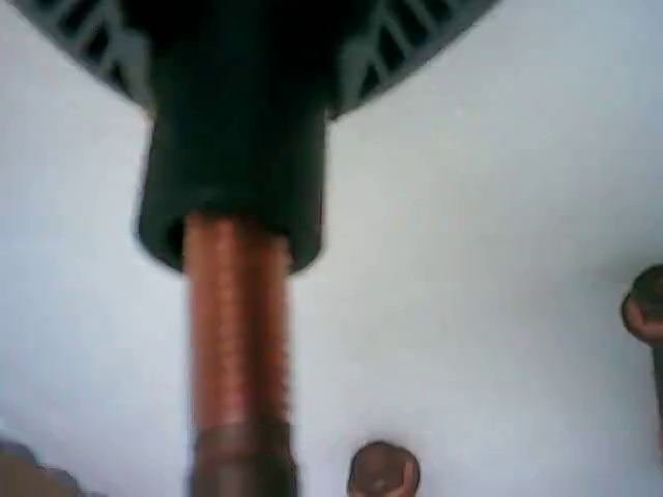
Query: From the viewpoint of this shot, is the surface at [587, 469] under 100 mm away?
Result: no
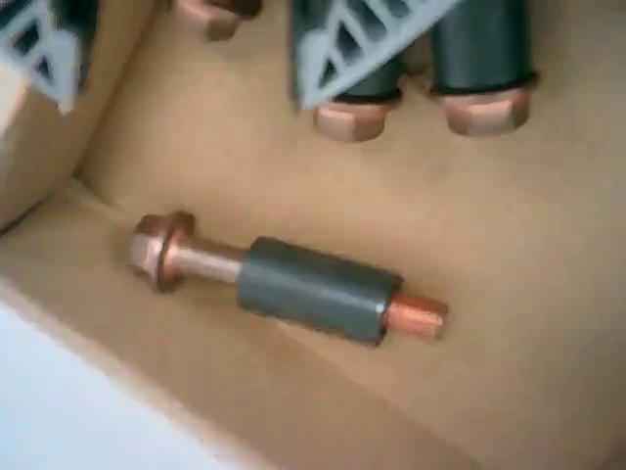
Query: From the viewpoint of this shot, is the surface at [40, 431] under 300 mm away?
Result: yes
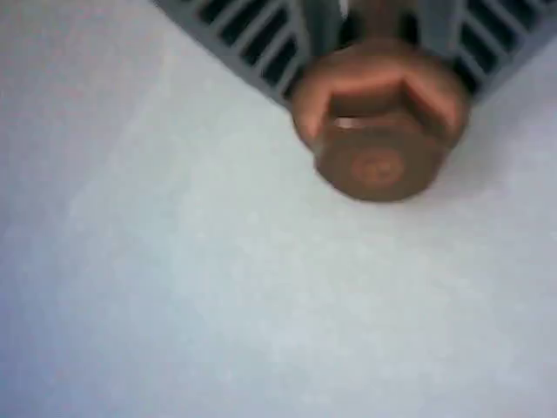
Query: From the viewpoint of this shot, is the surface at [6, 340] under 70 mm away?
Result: no
